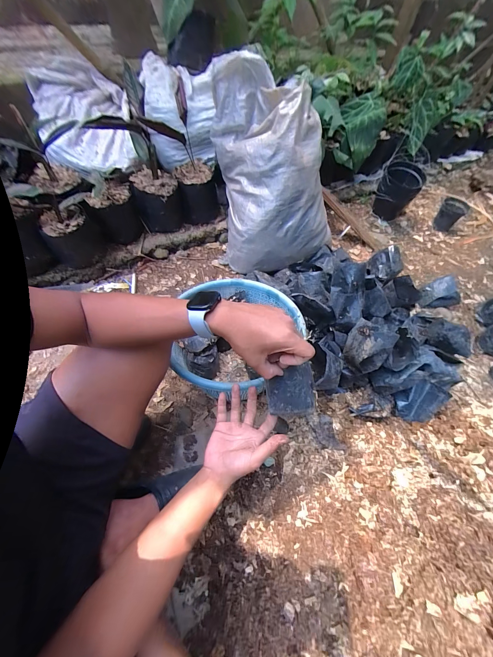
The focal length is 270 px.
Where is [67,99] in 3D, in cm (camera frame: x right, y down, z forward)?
(-61.2, -78.3, 91.5)

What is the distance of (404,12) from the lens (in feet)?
4.56

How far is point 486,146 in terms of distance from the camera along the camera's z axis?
5.305 ft

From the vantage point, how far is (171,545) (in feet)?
1.21

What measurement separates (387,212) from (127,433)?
137.0 cm

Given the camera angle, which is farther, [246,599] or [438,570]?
[246,599]

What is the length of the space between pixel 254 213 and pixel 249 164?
13.7cm

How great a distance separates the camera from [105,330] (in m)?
0.39

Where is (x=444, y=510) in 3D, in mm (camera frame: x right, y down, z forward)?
(293, 269, 396)

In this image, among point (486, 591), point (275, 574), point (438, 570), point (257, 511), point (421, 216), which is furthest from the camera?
point (421, 216)

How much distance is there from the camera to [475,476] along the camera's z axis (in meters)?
0.56

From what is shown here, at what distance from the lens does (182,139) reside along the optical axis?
2.826 ft

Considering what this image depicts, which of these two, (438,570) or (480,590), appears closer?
(480,590)

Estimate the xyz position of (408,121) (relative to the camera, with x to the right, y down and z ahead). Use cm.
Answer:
(78.9, -101.0, 130.5)

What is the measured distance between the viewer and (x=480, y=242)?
124.6 centimetres

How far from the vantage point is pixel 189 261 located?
3.479 ft

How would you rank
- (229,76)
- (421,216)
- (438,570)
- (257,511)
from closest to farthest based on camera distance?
(438,570), (257,511), (229,76), (421,216)

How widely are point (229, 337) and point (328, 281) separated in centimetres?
58.9

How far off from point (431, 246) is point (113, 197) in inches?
52.30

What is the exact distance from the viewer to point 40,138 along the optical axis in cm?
89.5

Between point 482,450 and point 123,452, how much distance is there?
765mm

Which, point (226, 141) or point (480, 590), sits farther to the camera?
point (226, 141)

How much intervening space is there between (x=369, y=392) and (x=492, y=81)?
7.704ft
